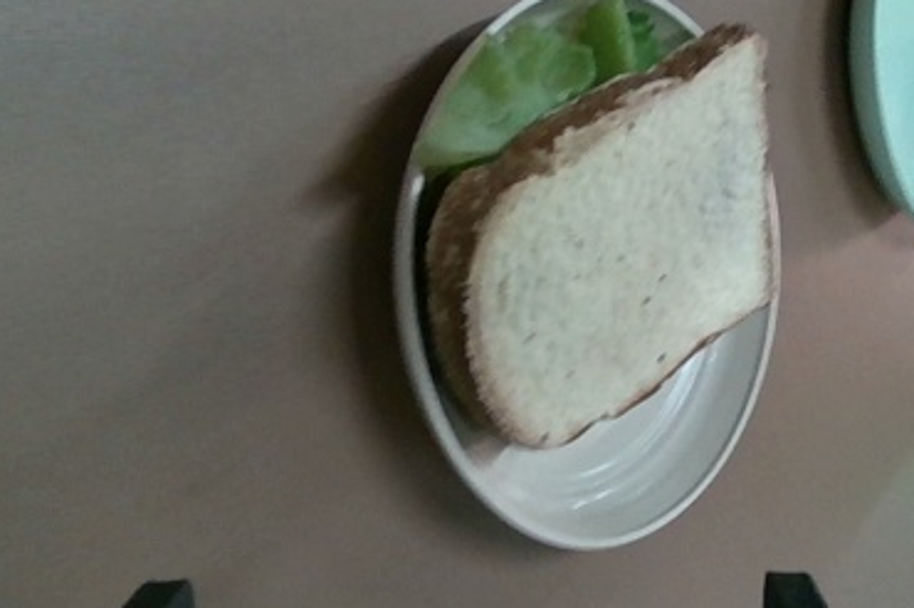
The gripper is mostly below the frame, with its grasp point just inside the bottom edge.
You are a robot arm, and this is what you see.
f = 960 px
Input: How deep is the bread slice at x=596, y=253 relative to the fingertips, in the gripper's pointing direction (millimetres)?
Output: 142 mm from the fingertips.
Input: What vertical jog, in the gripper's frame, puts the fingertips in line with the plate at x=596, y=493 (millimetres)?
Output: You'd move 49 mm down.
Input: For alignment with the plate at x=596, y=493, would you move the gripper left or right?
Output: Pretty sure it's right.
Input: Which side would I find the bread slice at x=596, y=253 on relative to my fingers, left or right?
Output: Right.
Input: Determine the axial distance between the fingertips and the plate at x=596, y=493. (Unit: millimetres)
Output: That'd be 183 mm.
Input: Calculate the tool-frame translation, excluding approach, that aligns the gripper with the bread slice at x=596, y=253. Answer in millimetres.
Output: Move 26 mm right and 43 mm up.
